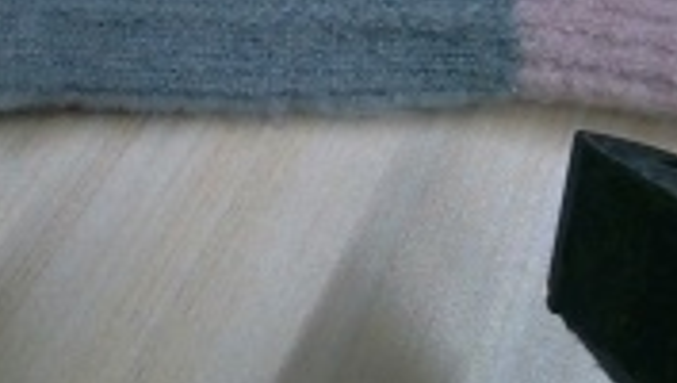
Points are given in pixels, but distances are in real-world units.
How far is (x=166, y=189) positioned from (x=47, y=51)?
27mm

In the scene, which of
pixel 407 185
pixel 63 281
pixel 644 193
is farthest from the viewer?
pixel 407 185

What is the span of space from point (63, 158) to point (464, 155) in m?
0.06

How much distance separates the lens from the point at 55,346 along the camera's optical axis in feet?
0.36

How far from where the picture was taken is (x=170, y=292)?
11.6cm

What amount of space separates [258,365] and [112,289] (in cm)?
2.3

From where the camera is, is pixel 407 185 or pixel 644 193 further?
pixel 407 185

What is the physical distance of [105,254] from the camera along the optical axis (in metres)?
0.12

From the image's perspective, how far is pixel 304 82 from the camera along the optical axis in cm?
13.0

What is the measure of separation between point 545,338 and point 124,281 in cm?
6.1

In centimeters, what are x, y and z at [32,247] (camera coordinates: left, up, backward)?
(4.3, -0.8, -11.3)

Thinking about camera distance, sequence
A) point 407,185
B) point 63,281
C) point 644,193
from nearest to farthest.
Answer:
point 644,193, point 63,281, point 407,185

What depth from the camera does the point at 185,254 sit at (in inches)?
4.67

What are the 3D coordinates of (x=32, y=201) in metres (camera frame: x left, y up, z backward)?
(0.044, -0.002, -0.115)

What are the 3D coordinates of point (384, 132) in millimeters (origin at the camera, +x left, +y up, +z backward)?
(-7, 10, -135)

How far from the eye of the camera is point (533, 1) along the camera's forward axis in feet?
0.46

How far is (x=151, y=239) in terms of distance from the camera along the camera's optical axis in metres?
0.12

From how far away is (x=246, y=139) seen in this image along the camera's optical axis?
5.02 inches

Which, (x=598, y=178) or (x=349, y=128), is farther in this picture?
(x=349, y=128)

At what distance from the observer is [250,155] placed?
0.13m

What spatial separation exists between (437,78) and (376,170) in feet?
0.06

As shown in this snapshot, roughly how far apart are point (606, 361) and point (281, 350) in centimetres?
4.3

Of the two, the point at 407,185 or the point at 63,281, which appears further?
the point at 407,185
